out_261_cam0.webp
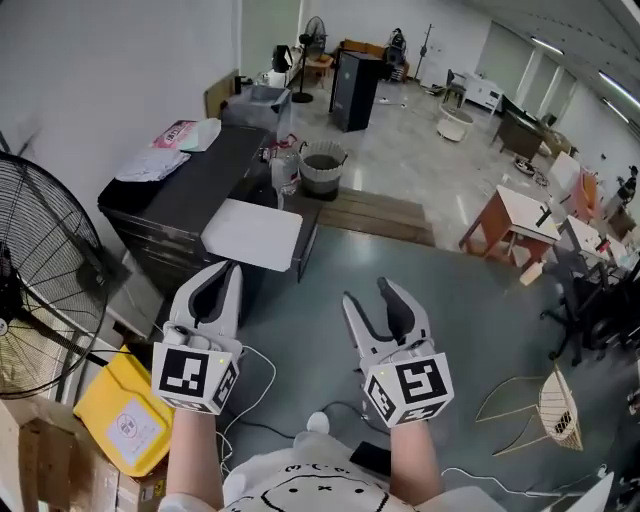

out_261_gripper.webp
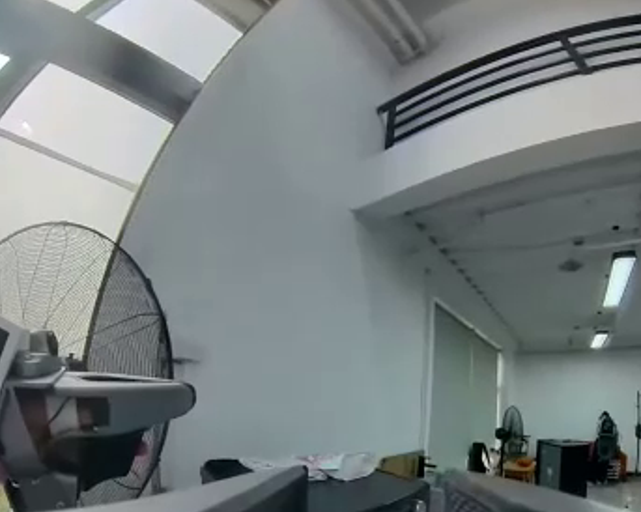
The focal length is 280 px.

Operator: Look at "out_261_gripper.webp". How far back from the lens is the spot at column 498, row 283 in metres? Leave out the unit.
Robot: 3.00
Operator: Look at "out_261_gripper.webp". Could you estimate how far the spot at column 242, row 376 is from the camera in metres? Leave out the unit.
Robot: 1.18
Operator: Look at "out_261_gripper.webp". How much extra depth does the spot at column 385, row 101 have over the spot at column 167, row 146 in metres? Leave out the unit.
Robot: 1.68
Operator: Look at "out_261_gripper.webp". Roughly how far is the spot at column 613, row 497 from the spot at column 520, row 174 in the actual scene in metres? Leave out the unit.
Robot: 4.60
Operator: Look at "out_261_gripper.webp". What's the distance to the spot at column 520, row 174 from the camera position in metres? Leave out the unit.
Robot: 1.39
